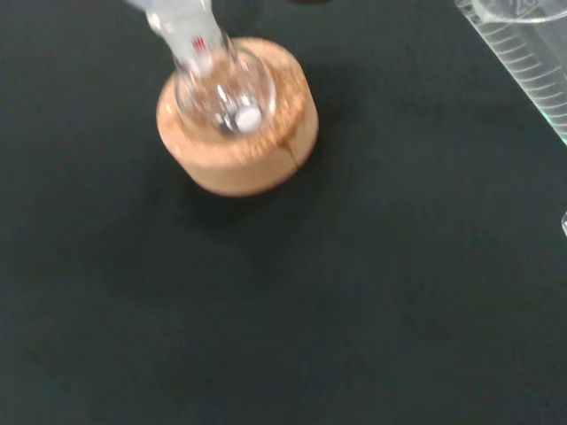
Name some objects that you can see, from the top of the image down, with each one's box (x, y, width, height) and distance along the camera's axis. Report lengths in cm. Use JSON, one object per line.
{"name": "clear glass flask", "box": [128, 0, 148, 136], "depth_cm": 25.9}
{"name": "cork ring stand", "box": [157, 38, 161, 159], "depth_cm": 26.1}

